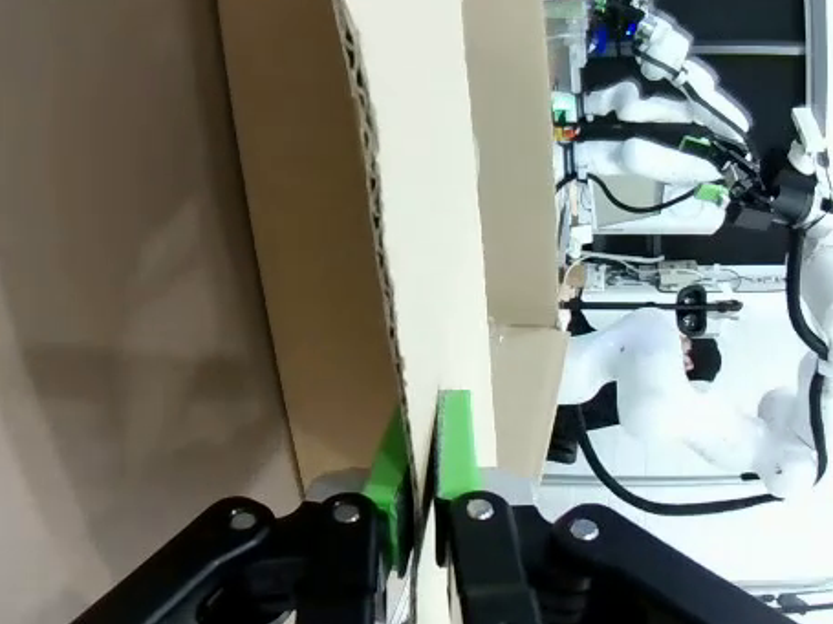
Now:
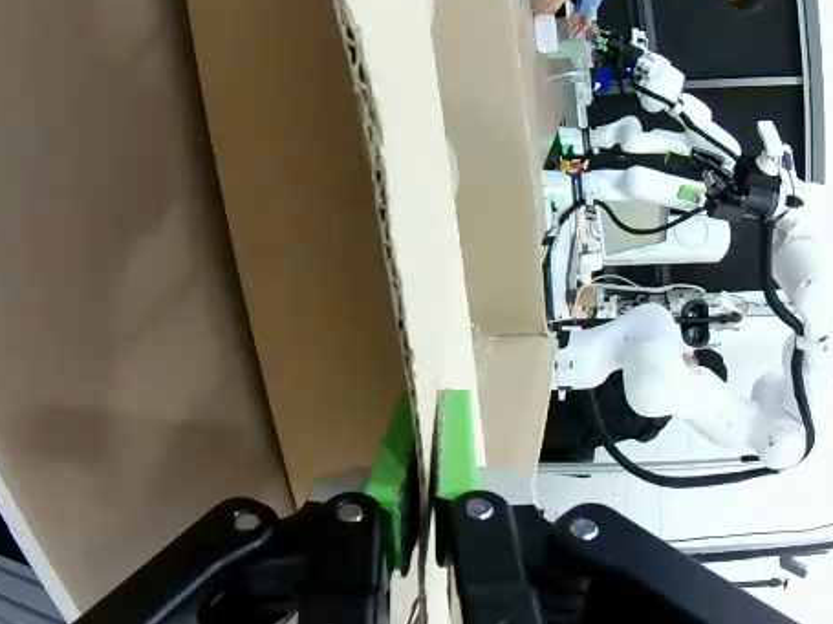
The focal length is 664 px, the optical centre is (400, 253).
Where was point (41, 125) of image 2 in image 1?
out of view
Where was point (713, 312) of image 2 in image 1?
[711, 298]
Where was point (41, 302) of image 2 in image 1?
out of view
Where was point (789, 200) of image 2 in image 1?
[825, 204]
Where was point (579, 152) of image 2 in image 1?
[572, 119]
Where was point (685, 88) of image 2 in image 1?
[688, 55]
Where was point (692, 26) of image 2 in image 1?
out of view
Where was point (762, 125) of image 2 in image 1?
[798, 114]
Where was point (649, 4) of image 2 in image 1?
out of view
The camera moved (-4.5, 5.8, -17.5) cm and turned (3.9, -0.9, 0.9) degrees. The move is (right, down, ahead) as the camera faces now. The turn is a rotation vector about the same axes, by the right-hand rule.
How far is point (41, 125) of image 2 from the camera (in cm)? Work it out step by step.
In image 1: out of view, so can't triangulate
Depth by eye: about 18.4 cm
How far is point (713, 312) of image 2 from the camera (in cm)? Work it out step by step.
In image 1: (711, 298)
Lens distortion: too large to triangulate
Depth by eye: about 216.8 cm
